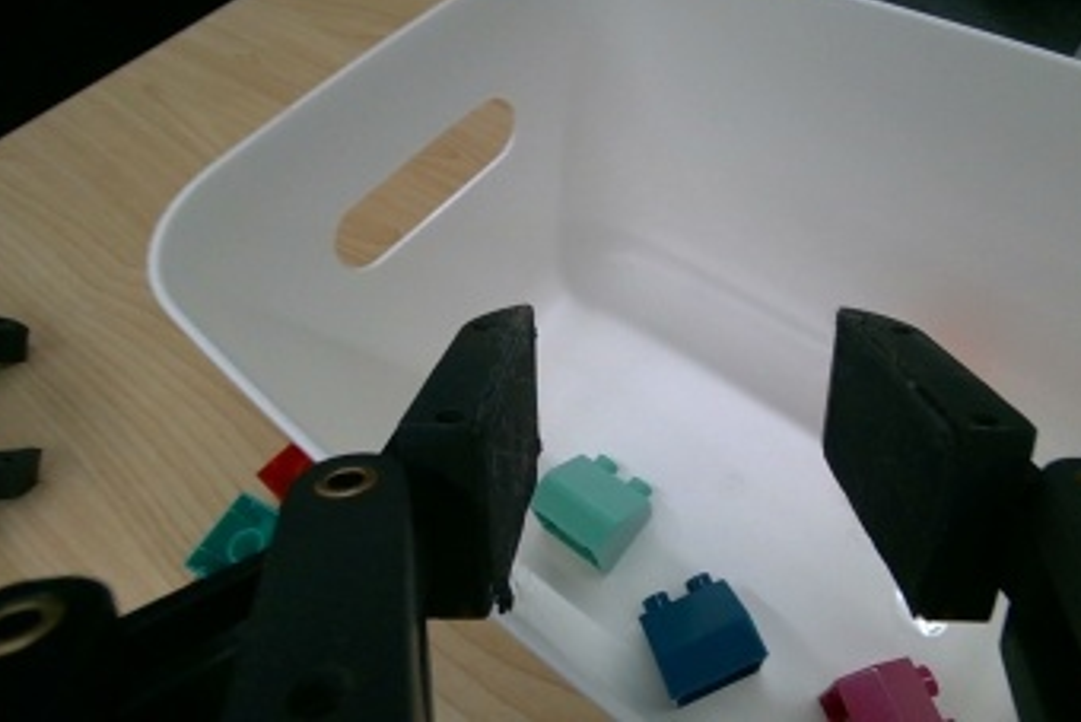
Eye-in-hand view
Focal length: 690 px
In this photo, the way the white bin at 796,154 must go, left or right, to reach the mint green brick at 589,507 is left.
In camera directions, the dark blue block at 701,634 must be moved to the white bin at 796,154 by 3.6cm right, 15.8cm up and 2.5cm forward.
Along the image's vertical axis, the mint green brick at 589,507 is displaced from the white bin at 796,154 in this direction: down.
